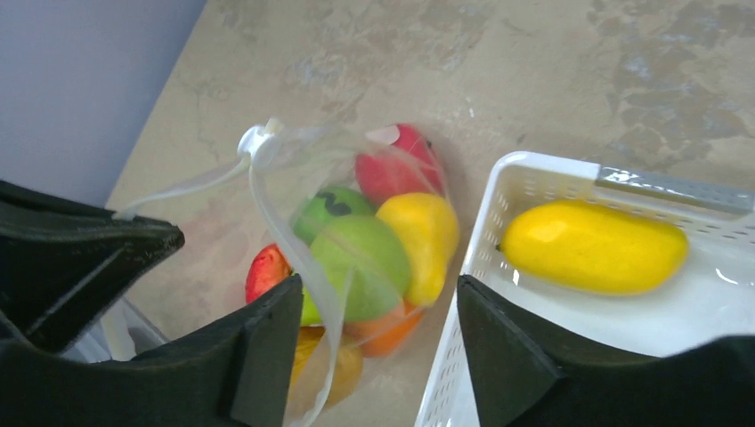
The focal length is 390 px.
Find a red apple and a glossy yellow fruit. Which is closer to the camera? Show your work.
Red apple: pixel (394, 173), depth ≈ 31.0 cm
Glossy yellow fruit: pixel (590, 248), depth ≈ 26.6 cm
Compare the depths: 26.6 < 31.0
Closer to the camera: glossy yellow fruit
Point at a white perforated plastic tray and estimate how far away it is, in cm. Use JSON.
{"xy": [653, 324], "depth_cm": 28.5}
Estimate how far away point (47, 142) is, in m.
0.482
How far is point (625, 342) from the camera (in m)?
0.289
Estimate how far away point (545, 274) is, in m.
0.284
